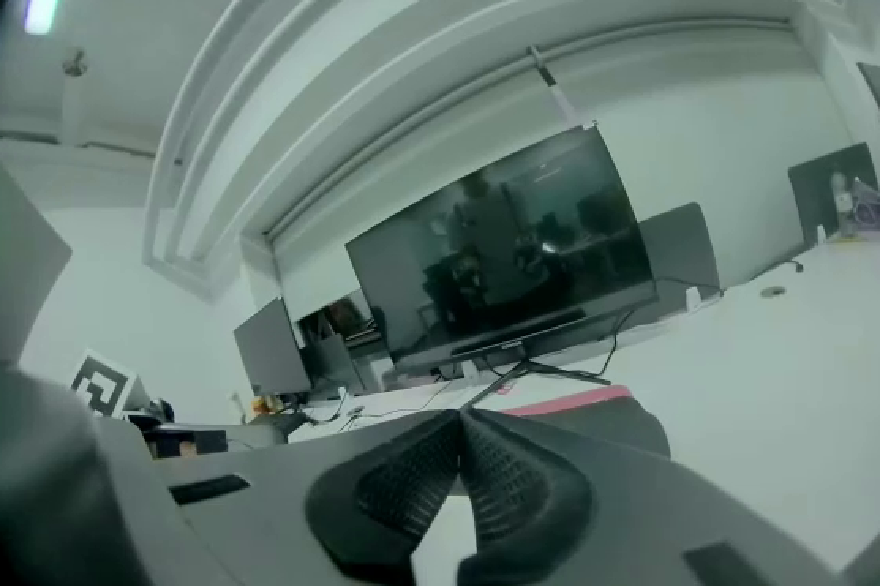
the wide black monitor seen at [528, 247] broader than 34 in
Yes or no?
No.
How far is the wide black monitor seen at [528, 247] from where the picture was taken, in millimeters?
455 mm.
